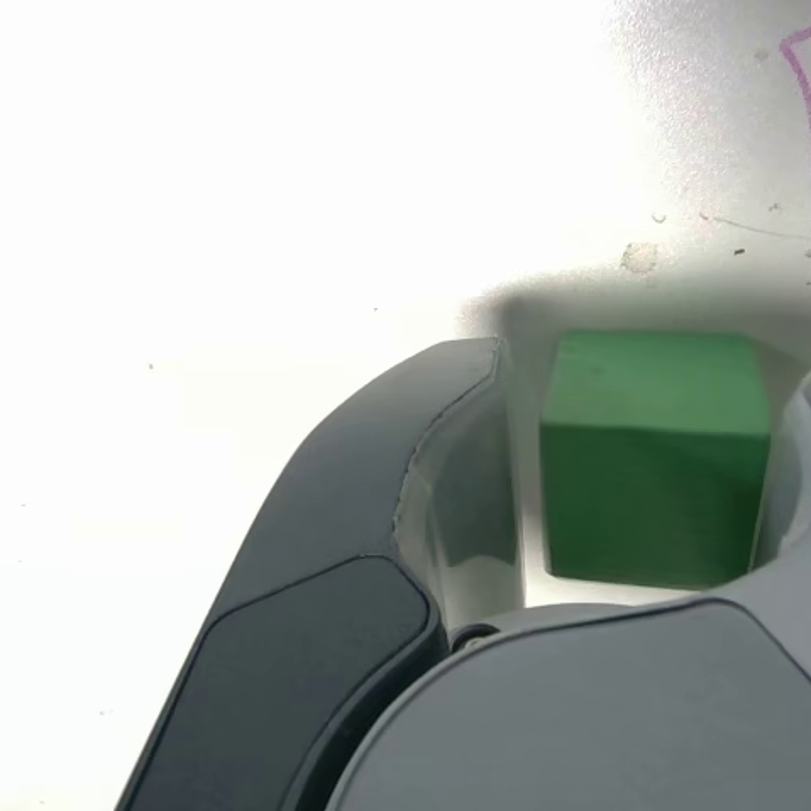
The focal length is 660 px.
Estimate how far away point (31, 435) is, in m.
0.21
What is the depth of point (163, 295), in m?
0.17
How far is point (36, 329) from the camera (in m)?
0.18
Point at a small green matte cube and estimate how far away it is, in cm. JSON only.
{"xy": [649, 456], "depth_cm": 11.3}
